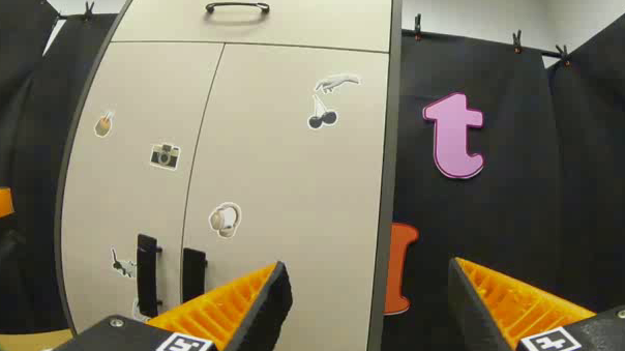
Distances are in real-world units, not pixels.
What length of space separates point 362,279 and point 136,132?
0.42 metres

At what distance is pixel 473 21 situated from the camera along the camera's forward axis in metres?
1.57

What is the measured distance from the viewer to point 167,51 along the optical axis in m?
0.50

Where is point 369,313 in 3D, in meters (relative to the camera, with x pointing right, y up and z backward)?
(0.068, -0.215, -0.413)

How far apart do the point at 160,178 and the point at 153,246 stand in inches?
4.75

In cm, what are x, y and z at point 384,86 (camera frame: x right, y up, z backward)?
(10.7, 15.0, -47.0)

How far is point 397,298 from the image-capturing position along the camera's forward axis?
2.853 ft

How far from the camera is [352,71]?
48.1 cm

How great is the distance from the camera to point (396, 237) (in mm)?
911

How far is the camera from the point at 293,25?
1.661ft

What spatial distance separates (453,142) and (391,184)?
619 millimetres

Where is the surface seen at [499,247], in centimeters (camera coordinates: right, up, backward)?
(54.0, -27.4, -86.8)

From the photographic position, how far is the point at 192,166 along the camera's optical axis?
481mm

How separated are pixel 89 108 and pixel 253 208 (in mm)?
359

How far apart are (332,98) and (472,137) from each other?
0.67 meters

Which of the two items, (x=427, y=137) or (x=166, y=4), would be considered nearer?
(x=166, y=4)

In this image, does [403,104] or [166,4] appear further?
[403,104]

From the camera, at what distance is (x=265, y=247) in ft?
1.45

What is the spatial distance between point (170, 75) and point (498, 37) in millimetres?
1831

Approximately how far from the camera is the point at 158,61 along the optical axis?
1.645 ft
